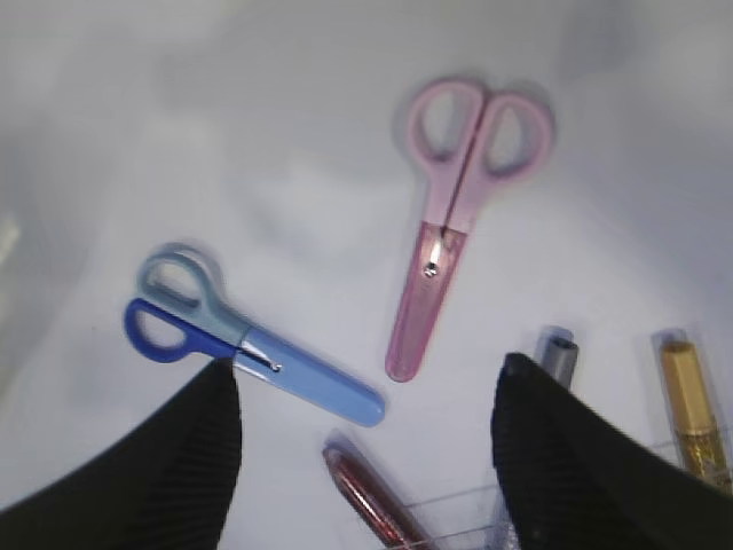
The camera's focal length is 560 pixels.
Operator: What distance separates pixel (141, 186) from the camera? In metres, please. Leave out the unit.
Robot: 0.243
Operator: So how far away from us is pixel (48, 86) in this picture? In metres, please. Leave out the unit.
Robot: 0.243
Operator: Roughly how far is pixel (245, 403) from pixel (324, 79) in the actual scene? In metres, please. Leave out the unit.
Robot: 0.146
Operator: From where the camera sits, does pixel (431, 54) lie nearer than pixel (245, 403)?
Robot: yes
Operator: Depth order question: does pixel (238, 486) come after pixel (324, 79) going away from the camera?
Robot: yes
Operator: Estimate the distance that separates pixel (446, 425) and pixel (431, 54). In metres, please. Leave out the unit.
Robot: 0.149
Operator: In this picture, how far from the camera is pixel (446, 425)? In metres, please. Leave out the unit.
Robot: 0.237
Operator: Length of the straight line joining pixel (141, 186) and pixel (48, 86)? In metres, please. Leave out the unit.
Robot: 0.058
